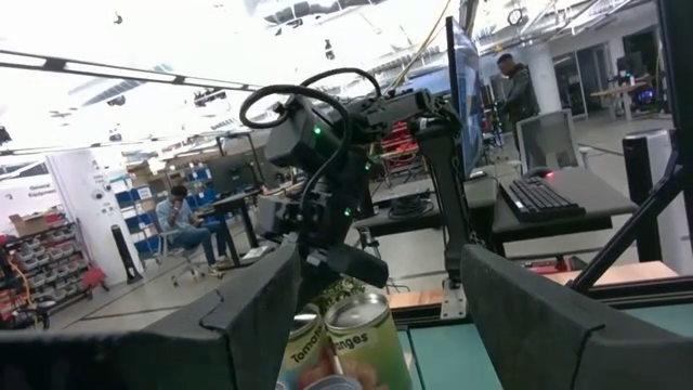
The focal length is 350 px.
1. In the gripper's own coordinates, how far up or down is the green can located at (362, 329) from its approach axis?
Down by 6.7 in.
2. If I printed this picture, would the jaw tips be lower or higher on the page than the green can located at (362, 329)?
Higher.
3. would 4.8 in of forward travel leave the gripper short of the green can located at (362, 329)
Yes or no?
Yes.
